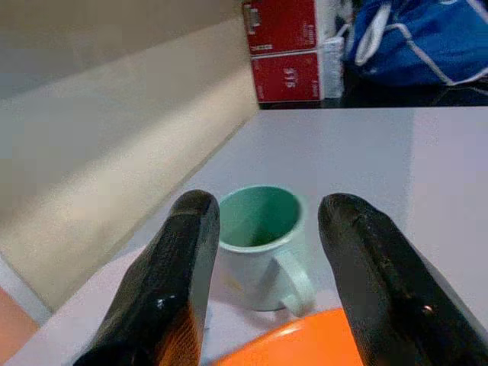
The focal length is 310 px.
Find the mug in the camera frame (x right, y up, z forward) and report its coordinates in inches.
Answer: (0.6, -2.2, 8.6)
